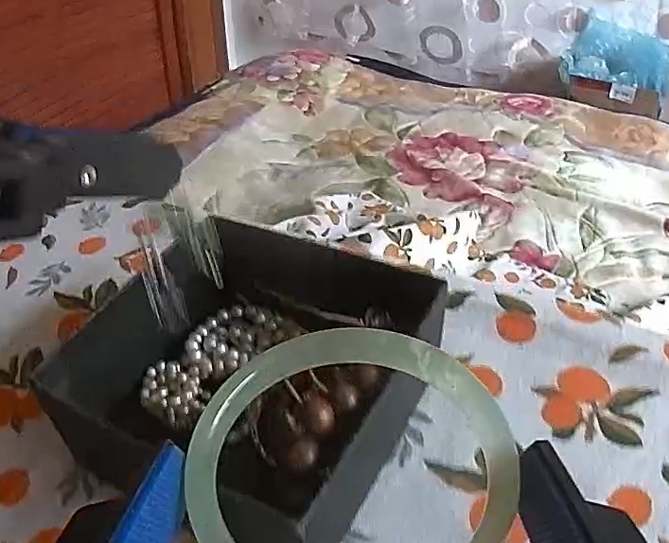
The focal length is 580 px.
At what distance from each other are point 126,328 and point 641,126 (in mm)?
1217

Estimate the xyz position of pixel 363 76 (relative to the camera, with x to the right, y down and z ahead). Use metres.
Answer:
(0.068, -0.470, 1.347)

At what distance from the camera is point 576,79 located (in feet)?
5.381

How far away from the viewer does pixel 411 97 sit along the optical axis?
1.283 metres

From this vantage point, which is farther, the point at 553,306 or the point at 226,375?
the point at 553,306

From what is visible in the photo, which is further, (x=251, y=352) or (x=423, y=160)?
(x=423, y=160)

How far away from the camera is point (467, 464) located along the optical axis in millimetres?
233

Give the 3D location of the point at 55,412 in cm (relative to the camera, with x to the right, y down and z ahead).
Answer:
(-11.1, 5.5, 20.8)

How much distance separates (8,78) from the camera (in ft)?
2.897

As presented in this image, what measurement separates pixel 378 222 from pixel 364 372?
25.03 inches

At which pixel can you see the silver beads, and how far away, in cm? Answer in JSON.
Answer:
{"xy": [204, 368], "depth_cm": 26.5}

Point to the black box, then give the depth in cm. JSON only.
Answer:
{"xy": [99, 385], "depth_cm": 24.0}

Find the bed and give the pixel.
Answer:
(645, 513)

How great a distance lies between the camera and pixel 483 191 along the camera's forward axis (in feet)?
3.149

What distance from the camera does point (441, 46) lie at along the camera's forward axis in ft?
6.379

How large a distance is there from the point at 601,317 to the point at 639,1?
5.826ft

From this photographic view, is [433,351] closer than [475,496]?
Yes

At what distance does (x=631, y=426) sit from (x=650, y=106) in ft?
5.319

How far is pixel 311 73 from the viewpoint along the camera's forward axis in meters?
1.334

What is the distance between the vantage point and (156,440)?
246mm

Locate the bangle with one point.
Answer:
(351, 481)
